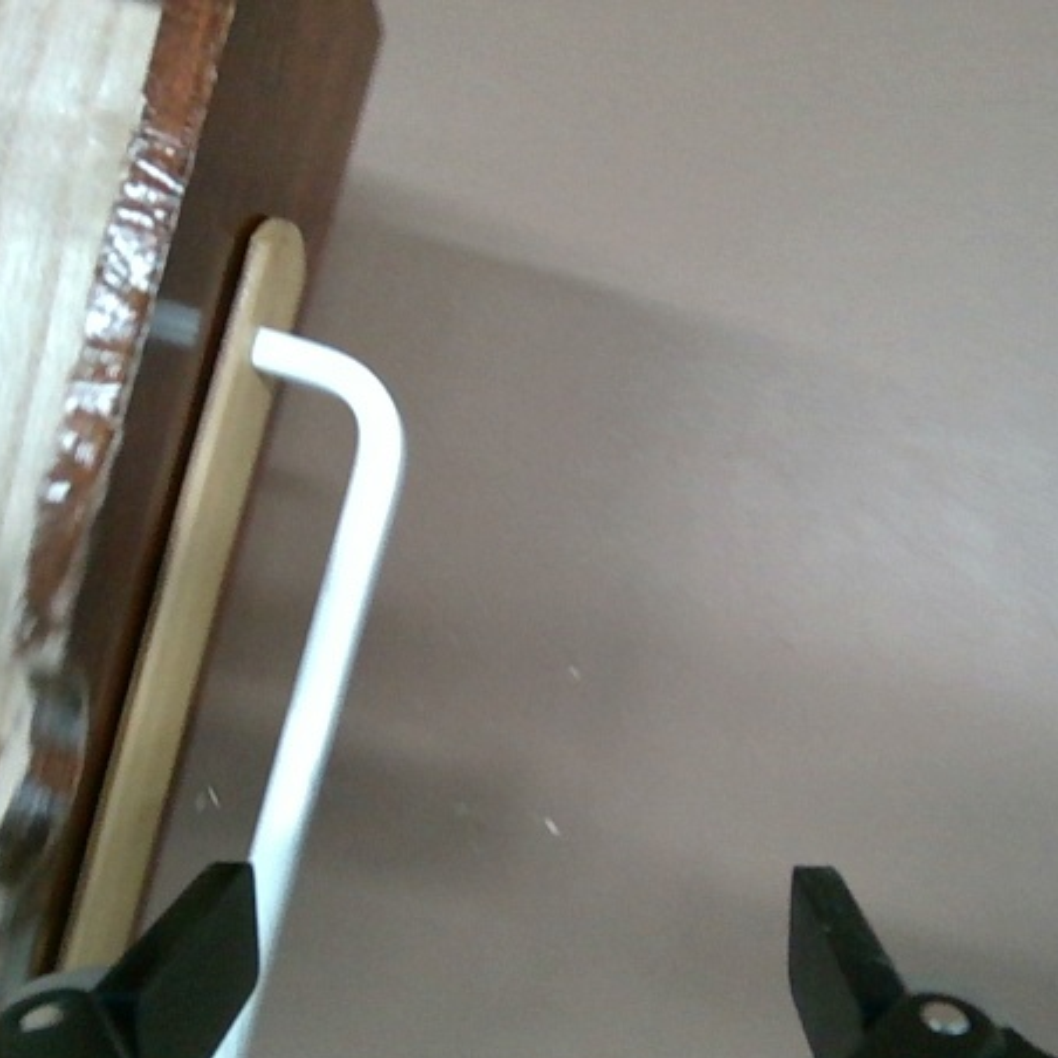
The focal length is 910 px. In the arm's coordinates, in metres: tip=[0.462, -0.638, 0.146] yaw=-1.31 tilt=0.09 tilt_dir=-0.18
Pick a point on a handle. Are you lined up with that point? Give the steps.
Handle: at (331, 635)
Going straight down, the gripper lands at: (535, 747)
Error right in the image ~ -0.034 m
Error up in the image ~ 0.051 m
Image right, in the arm's axes = (cos(yaw), sin(yaw)) = (cos(-1.31), sin(-1.31)) = (0.258, -0.966)
Image up, in the arm's axes = (-sin(yaw), cos(yaw)) = (0.966, 0.258)
Move = error right * image right + error up * image up = -0.034 * (0.258, -0.966) + 0.051 * (0.966, 0.258) = (0.040, 0.046) m
Goal = tip + move = (0.462, -0.638) + (0.040, 0.046) = (0.502, -0.592) m
Length of the move = sqrt(0.040**2 + 0.046**2) = 0.061 m
Lined up (within 0.02 m)? 0.061 >= 0.02, so no
